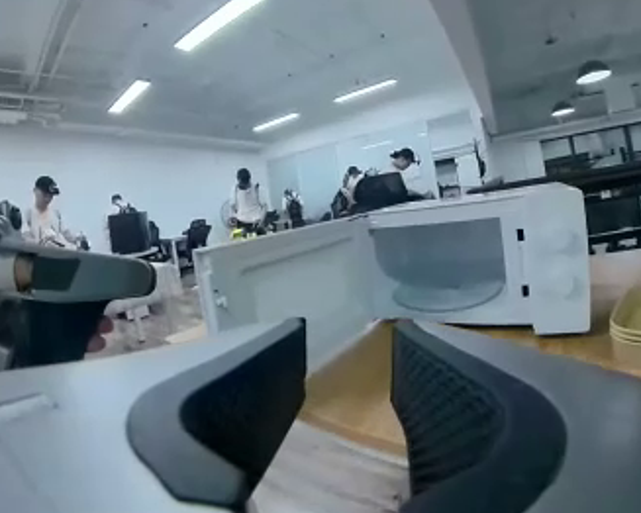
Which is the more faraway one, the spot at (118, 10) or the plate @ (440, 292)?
the spot at (118, 10)
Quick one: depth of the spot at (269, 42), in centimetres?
around 334.1cm
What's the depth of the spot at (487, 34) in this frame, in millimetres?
around 2803mm
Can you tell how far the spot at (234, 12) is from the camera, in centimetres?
around 197.1cm
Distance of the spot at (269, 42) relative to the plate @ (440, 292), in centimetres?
around 413.4cm
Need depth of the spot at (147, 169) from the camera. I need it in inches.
around 195.9in
